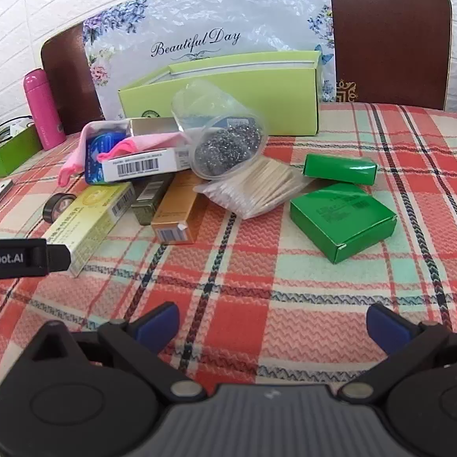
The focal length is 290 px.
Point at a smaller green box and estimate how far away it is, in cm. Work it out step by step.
Location: (361, 171)
Edges: (304, 164), (375, 172)
Size in pixels = √((375 − 304)² + (172 − 164)²) = 71 px
Real size ≈ 5.9 cm
Depth = focal length × real size ÷ size in pixels = 290 × 5.9 ÷ 71 = 24.1 cm
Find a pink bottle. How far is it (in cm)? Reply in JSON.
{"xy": [49, 111], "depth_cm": 46.5}
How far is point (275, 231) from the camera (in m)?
0.228
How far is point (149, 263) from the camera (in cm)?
21.0
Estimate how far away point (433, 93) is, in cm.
41.6
